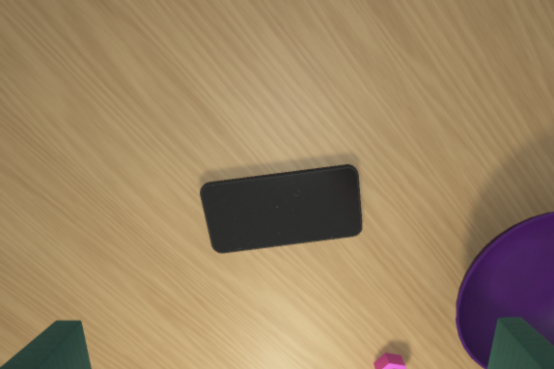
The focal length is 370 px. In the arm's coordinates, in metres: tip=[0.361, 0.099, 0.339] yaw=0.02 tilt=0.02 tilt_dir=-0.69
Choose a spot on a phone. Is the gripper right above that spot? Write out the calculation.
Phone: at (283, 209)
Spot straight below the gripper: (291, 162)
Error right in the image ~ -0.008 m
Error up in the image ~ -0.041 m
Image right, in the arm's axes = (cos(yaw), sin(yaw)) = (cos(0.02), sin(0.02)) = (1.000, 0.020)
Image up, in the arm's axes = (-sin(yaw), cos(yaw)) = (-0.020, 1.000)
Move = error right * image right + error up * image up = -0.008 * (1.000, 0.020) + (-0.041) * (-0.020, 1.000) = (-0.007, -0.041) m
Target = tip + move = (0.361, 0.099) + (-0.007, -0.041) = (0.354, 0.058) m
Distance to move = sqrt((-0.007)**2 + (-0.041)**2) = 0.042 m
Lined up (within 0.02 m)? 0.042 >= 0.02, so no
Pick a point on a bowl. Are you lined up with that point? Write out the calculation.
Bowl: at (545, 285)
Spot straight below the gripper: (291, 162)
Error right in the image ~ 0.264 m
Error up in the image ~ -0.125 m
Image right, in the arm's axes = (cos(yaw), sin(yaw)) = (cos(0.02), sin(0.02)) = (1.000, 0.020)
Image up, in the arm's axes = (-sin(yaw), cos(yaw)) = (-0.020, 1.000)
Move = error right * image right + error up * image up = 0.264 * (1.000, 0.020) + (-0.125) * (-0.020, 1.000) = (0.267, -0.120) m
Target = tip + move = (0.361, 0.099) + (0.267, -0.120) = (0.628, -0.021) m
Distance to move = sqrt(0.267**2 + (-0.120)**2) = 0.293 m
Lined up (within 0.02 m)? 0.293 >= 0.02, so no
